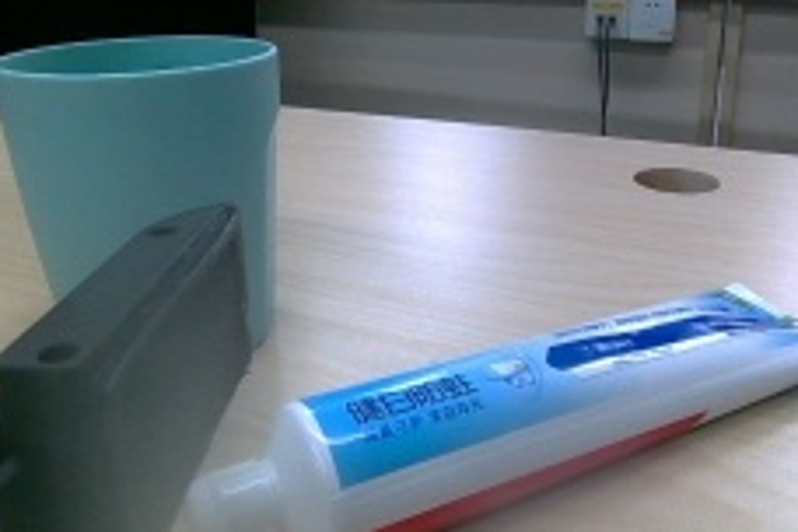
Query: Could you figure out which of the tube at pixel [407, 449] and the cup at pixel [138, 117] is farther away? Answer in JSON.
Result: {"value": "cup"}
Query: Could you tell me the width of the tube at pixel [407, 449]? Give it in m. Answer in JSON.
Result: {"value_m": 0.034}
